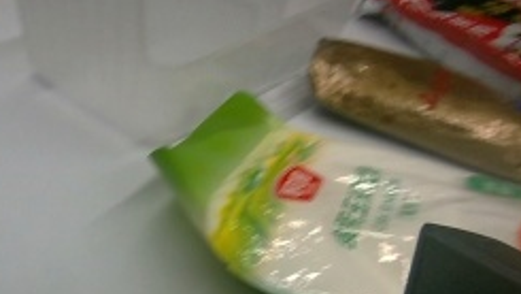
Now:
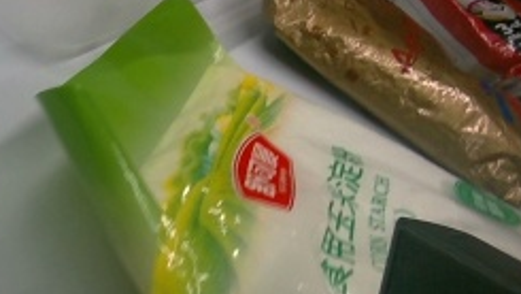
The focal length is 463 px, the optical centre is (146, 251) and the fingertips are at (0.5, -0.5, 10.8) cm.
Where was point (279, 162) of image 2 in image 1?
[312, 178]
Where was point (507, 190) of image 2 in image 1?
out of view
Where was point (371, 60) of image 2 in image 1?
[398, 106]
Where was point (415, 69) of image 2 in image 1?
[442, 104]
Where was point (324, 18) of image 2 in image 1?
[356, 84]
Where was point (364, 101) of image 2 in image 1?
[403, 135]
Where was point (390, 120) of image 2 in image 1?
[429, 147]
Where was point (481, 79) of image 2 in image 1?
[520, 101]
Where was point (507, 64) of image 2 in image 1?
out of view
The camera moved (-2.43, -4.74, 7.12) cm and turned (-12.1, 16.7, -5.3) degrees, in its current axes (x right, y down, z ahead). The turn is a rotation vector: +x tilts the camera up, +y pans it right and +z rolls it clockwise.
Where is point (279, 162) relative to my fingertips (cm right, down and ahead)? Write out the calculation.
Same point in image 1: (312, 178)
Lens distortion: small
Corrected for the turn = (312, 178) rotated by (12.1, -16.7, 5.3) degrees = (185, 90)
Parallax in x = 185 − 279 = -94 px
Pixels from centre = 185 − 146 = 39 px
Depth = (focal length × move right − pixels from centre × move ahead) ÷ parallax = (463 × (-2.43) − 39 × 7.12) ÷ (-94) = (-1125.09 − 277.68) ÷ (-94) = -1402.77 ÷ (-94) = 14.9 cm
Right of the camera = (x − centre x) × depth ÷ focal length = (279 − 146) × 14.9 ÷ 463 = 4.3 cm
Down from the camera = (y − centre y) × depth ÷ focal length = (162 − 251) × 14.9 ÷ 463 = -2.9 cm
Offset = (right, down, depth) − fingertips = (4.3, -2.9, 14.9) − (0.5, -0.5, 10.8) = (3.8, -2.4, 4.1) cm
Between the fingers? no
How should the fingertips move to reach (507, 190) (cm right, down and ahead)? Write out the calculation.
Same point in image 1: out of view, so can't triangulate
Depth ≈ 22.4 cm
Right of the camera = (x − centre x) × depth ÷ focal length = (507 − 146) × 22.4 ÷ 463 = 17.5 cm
Down from the camera = (y − centre y) × depth ÷ focal length = (190 − 251) × 22.4 ÷ 463 = -3.0 cm
Offset = (right, down, depth) − fingertips = (17.5, -3.0, 22.4) − (0.5, -0.5, 10.8) = (17.0, -2.5, 11.6) cm
Between the fingers? no
